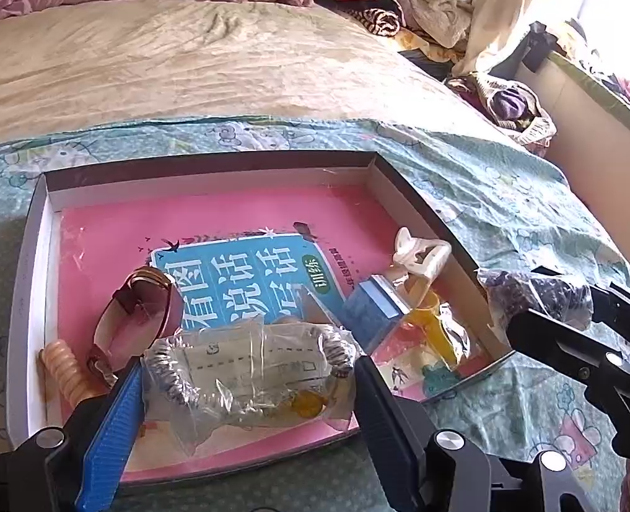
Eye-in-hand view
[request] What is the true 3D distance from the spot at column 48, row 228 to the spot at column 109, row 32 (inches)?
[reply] ~26.6 in.
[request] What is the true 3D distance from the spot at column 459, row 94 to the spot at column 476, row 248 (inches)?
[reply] ~55.1 in.
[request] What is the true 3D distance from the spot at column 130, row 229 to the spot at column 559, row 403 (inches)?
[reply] ~14.4 in.
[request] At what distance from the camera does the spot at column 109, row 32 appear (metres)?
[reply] ~0.640 m.
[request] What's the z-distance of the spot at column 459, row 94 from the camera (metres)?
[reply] ~1.473 m.
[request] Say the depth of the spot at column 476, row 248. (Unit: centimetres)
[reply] ~35.5 cm.
